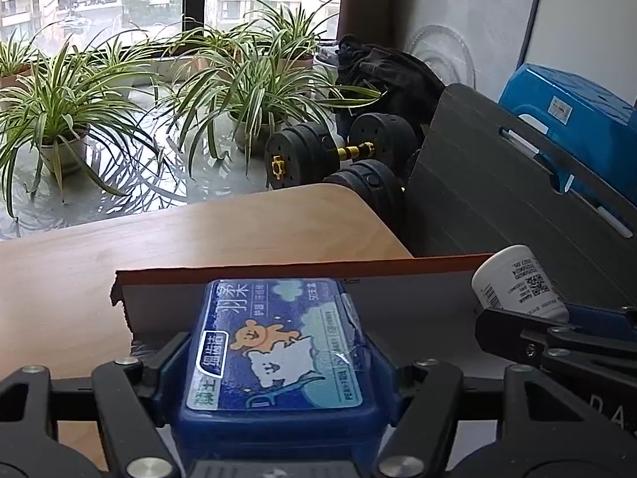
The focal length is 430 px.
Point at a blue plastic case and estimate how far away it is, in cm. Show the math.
Pixel: (278, 381)
Edge pixels: (186, 370), (373, 372)
Span in the image = sqrt((373 - 186)^2 + (372 - 370)^2) = 187 px
True span: about 5.4 cm
Distance = focal length * true span / span in the image = 430 * 5.4 / 187 = 12.4 cm
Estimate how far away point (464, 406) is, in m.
0.092
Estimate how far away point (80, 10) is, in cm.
133.8
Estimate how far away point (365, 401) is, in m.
0.108
